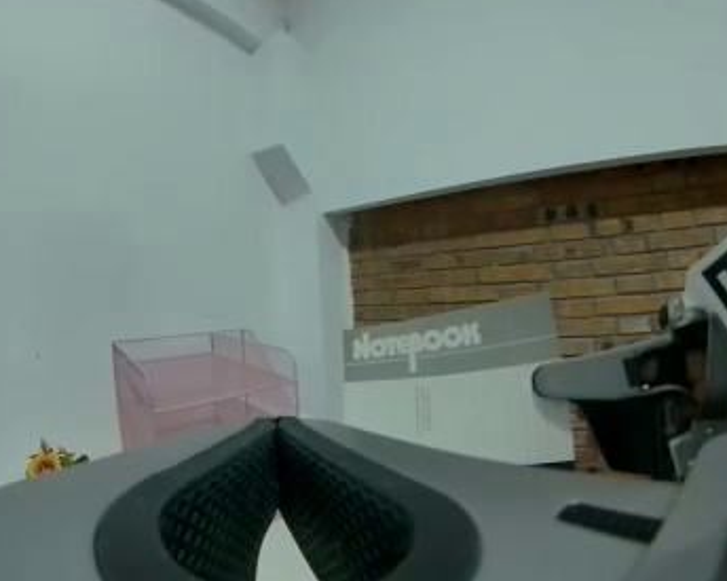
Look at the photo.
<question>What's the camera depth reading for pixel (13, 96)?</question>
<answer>It's roughly 0.331 metres from the lens.</answer>
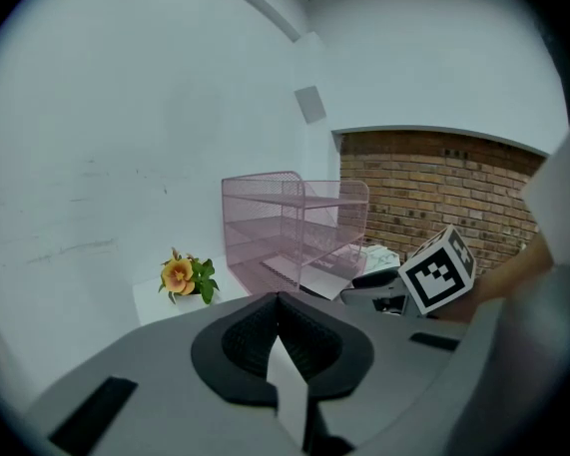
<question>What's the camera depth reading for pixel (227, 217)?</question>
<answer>It's roughly 0.396 metres from the lens.</answer>
